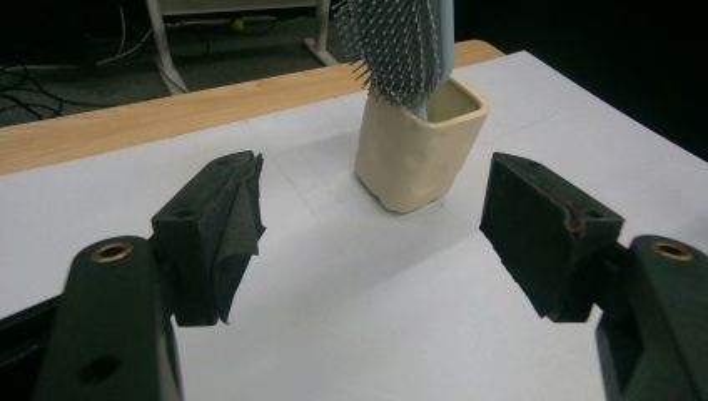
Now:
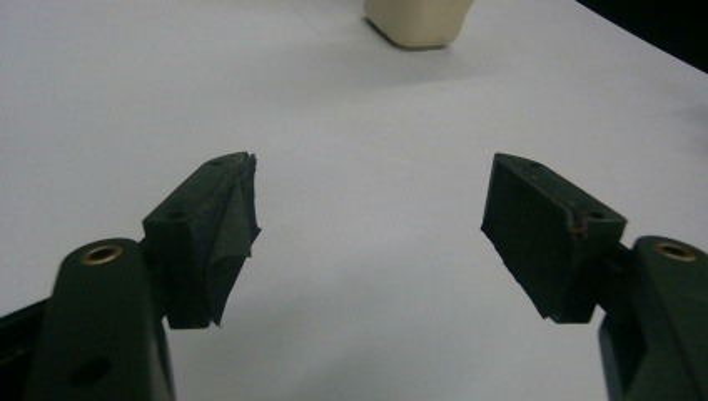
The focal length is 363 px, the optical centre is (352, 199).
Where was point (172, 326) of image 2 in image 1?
on the gripper
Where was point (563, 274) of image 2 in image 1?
on the gripper
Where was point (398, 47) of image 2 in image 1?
[392, 213]
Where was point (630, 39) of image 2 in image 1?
[627, 121]
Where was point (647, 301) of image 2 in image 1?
on the gripper
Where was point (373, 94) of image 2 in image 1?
[370, 298]
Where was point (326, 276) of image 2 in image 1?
out of view
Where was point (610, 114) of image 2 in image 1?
hidden
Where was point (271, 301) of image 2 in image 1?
out of view
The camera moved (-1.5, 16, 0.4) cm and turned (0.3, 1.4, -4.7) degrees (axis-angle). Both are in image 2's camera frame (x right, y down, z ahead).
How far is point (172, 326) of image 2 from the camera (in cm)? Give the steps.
Match in image 1: it moves with the camera, so can't triangulate
Depth by eye ≈ 8.0 cm
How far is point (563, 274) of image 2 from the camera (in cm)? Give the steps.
Match in image 1: it moves with the camera, so can't triangulate
Depth by eye ≈ 7.9 cm
